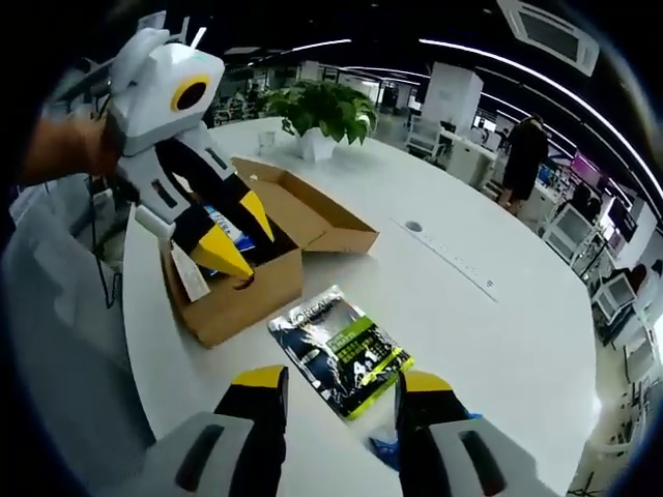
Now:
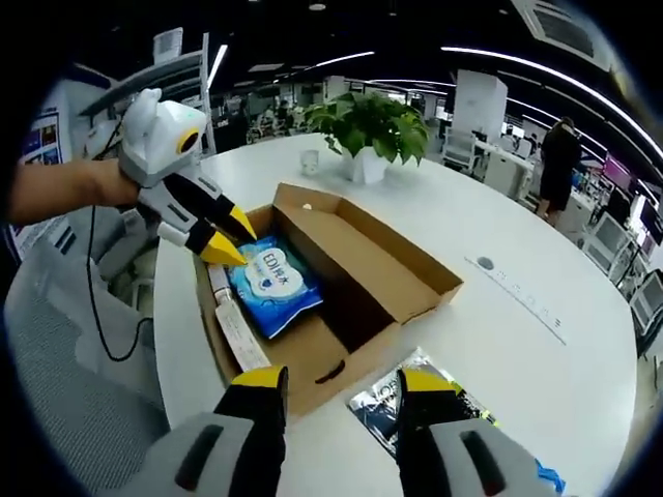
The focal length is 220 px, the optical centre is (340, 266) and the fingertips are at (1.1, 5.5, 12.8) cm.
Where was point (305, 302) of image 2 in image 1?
[241, 246]
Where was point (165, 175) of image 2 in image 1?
[156, 140]
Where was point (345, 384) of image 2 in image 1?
[268, 312]
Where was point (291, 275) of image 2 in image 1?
[233, 228]
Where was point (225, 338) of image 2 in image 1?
[177, 271]
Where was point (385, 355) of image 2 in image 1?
[303, 289]
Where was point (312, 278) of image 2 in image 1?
[249, 229]
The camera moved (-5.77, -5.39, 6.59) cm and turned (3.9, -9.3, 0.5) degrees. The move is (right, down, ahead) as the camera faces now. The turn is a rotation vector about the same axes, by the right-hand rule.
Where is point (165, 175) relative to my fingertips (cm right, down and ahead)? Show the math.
Match in image 1: (156, 140)
Lens distortion: too large to triangulate
Depth ≈ 14.4 cm
Right of the camera ≈ -16.6 cm
Down from the camera ≈ -8.6 cm
Offset = (right, down, depth) - fingertips = (-16.6, -8.6, 14.4) - (1.1, 5.5, 12.8) = (-17.7, -14.1, 1.6) cm
Between the fingers? no
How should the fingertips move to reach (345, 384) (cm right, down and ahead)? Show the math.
Match in image 1: (268, 312)
Lens distortion: too large to triangulate
Depth ≈ 20.4 cm
Right of the camera ≈ 0.5 cm
Down from the camera ≈ 12.3 cm
Offset = (right, down, depth) - fingertips = (0.5, 12.3, 20.4) - (1.1, 5.5, 12.8) = (-0.6, 6.8, 7.6) cm
Between the fingers? no
